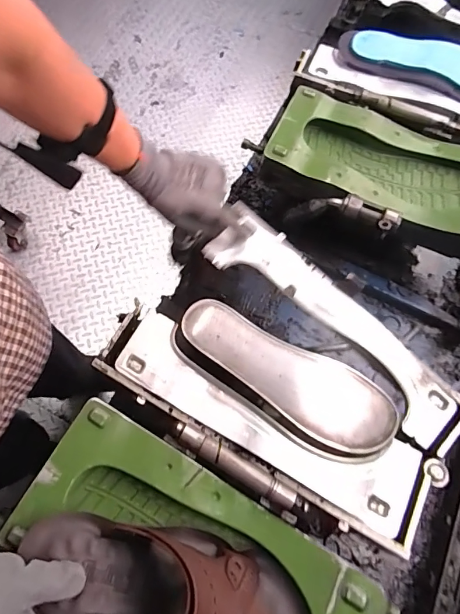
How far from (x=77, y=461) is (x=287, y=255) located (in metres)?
0.36

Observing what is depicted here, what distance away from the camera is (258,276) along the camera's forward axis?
74.0cm

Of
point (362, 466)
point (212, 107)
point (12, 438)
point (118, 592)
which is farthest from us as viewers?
point (212, 107)

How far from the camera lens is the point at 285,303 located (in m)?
0.73

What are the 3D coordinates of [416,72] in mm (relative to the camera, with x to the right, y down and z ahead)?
(292, -381, 701)

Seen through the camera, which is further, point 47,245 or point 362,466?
point 47,245

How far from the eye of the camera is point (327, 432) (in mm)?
487

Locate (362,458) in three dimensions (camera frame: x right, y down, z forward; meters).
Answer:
(0.138, 0.160, 0.491)

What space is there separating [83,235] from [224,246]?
102.6cm

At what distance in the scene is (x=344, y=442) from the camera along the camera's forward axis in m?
0.49

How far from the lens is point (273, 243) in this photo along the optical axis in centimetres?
58.5

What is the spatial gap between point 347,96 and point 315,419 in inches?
20.62

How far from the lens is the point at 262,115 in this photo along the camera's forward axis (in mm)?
1702

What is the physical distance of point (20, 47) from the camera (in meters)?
0.28

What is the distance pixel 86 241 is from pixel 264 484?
3.921ft

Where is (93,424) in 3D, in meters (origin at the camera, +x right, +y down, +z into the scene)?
(-0.156, 0.130, 0.459)

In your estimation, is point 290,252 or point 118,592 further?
point 290,252

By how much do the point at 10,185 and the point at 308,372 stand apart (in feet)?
4.71

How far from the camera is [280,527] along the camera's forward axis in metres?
0.47

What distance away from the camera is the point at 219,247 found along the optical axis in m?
0.57

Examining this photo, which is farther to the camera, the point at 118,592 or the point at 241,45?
the point at 241,45

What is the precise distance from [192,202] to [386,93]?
0.41 metres

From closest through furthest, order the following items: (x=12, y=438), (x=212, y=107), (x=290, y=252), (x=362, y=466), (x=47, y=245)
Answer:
(x=362, y=466) → (x=290, y=252) → (x=12, y=438) → (x=47, y=245) → (x=212, y=107)
